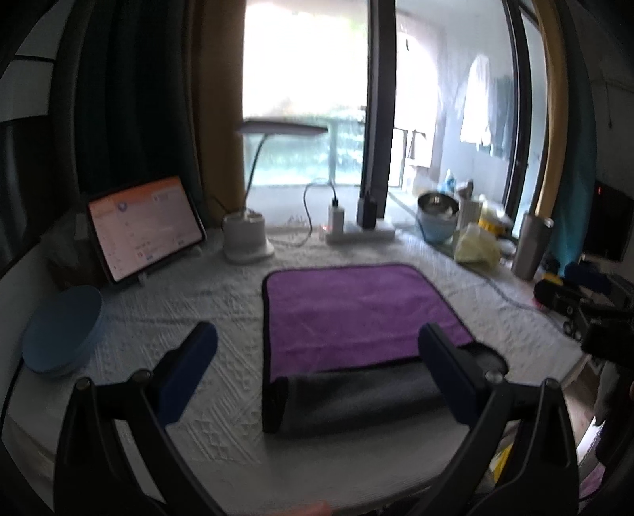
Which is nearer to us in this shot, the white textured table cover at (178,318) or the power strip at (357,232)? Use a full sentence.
The white textured table cover at (178,318) and the power strip at (357,232) differ in depth, and the closer of them is the white textured table cover.

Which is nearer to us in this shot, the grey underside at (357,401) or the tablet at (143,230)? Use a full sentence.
The grey underside at (357,401) and the tablet at (143,230) differ in depth, and the closer of them is the grey underside.

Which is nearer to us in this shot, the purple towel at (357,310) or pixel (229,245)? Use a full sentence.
The purple towel at (357,310) and pixel (229,245) differ in depth, and the closer of them is the purple towel at (357,310).

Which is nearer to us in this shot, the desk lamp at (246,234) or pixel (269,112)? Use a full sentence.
The desk lamp at (246,234) and pixel (269,112) differ in depth, and the closer of them is the desk lamp at (246,234).

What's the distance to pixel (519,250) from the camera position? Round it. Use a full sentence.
Pixel (519,250) sits 42 cm from the camera.

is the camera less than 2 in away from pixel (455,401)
no

